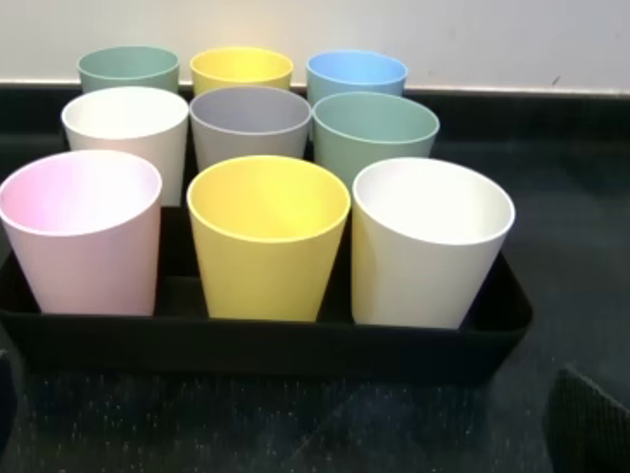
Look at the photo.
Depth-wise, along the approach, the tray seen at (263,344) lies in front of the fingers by 5 inches.
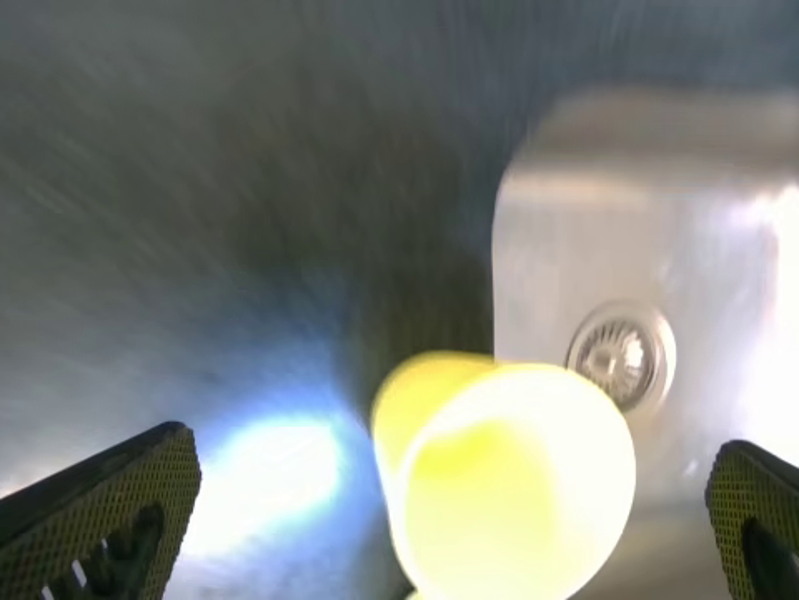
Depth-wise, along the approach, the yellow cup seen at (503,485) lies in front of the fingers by 3 inches.
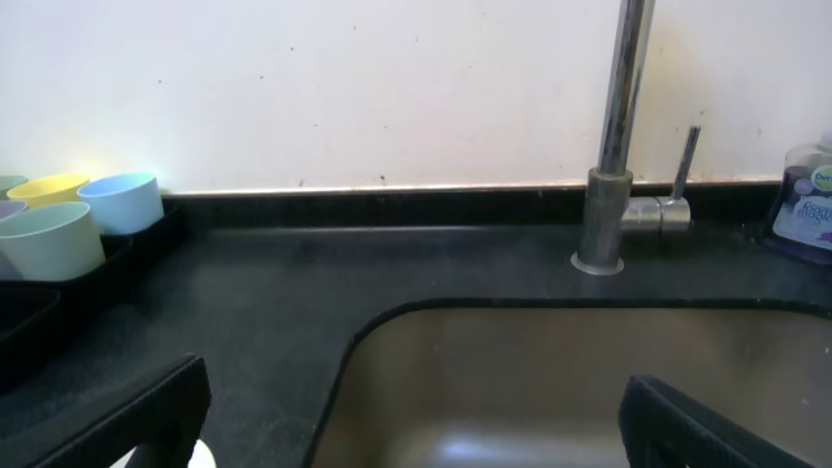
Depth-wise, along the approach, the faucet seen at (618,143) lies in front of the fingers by 11 inches.
